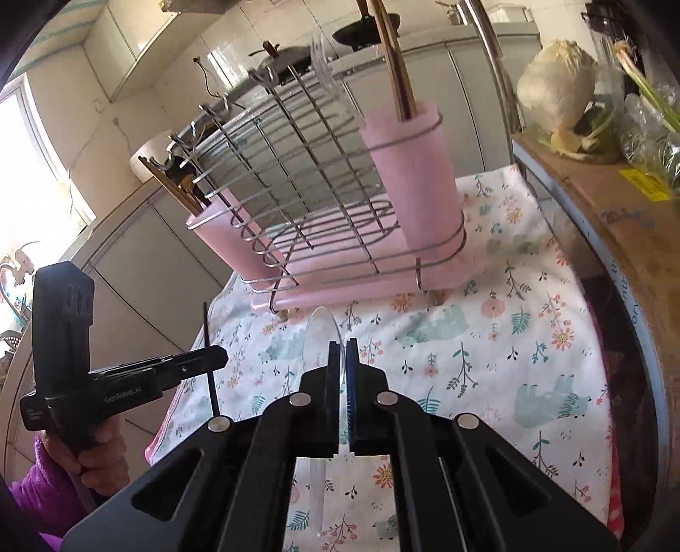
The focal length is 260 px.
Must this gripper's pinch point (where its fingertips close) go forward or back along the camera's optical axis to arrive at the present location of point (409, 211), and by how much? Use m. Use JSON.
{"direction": "forward", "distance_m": 0.061}

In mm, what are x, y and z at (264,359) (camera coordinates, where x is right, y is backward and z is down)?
(-90, -288, 93)

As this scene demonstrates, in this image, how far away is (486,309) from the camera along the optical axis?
20.8 cm

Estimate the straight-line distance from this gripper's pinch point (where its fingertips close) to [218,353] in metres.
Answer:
0.116

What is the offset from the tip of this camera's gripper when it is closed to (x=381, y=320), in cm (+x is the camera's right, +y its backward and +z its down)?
(3.9, -12.5, 0.3)

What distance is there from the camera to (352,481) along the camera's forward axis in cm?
15.7

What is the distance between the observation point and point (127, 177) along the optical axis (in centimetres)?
108.0

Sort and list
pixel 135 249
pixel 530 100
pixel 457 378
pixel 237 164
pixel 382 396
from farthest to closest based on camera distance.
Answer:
pixel 237 164 > pixel 135 249 > pixel 530 100 > pixel 457 378 > pixel 382 396

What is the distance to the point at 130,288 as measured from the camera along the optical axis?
27.73 inches

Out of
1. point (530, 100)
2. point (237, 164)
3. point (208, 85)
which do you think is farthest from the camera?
point (208, 85)

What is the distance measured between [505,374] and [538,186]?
14.18 inches

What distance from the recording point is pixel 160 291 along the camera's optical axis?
81.9 centimetres

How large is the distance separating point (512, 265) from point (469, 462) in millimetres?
223

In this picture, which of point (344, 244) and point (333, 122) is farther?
point (333, 122)

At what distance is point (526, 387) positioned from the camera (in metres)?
0.146

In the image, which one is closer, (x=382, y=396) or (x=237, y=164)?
(x=382, y=396)

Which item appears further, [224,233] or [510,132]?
[510,132]

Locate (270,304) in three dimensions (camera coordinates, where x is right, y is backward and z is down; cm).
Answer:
(-8.3, -30.1, 2.8)

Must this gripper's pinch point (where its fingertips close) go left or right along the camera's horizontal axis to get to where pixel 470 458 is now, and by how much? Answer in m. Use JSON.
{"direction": "right", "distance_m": 0.033}

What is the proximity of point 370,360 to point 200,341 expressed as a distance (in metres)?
0.278

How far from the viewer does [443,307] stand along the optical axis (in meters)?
0.235

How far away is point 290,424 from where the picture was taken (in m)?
0.068

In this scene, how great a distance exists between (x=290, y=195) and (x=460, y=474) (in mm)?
1195

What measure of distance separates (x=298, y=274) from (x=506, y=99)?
488 millimetres

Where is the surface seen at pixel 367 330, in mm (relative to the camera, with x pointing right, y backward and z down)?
(26, -253, 50)

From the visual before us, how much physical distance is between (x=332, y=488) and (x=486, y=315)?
0.194m

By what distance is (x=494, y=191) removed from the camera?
291 millimetres
